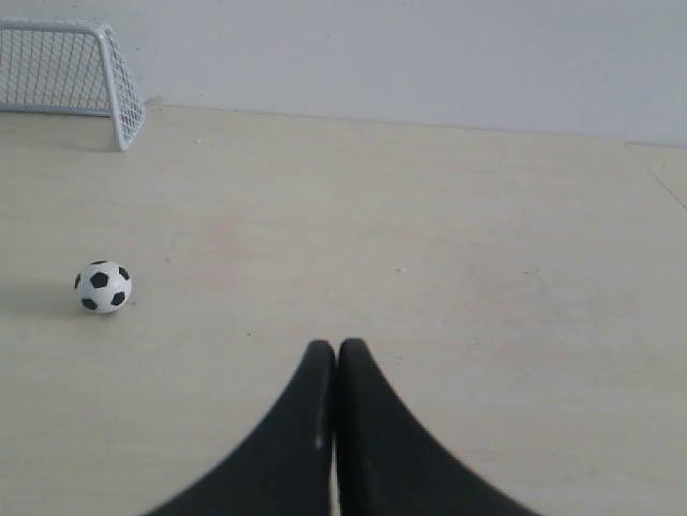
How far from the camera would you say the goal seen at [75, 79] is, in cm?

62.3 centimetres

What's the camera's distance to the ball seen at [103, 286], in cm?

35.0 centimetres

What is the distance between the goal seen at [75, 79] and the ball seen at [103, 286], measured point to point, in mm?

381 millimetres

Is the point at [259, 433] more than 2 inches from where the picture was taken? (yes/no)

yes

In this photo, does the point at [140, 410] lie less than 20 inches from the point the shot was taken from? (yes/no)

yes

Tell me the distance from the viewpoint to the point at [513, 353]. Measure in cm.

36.7 centimetres

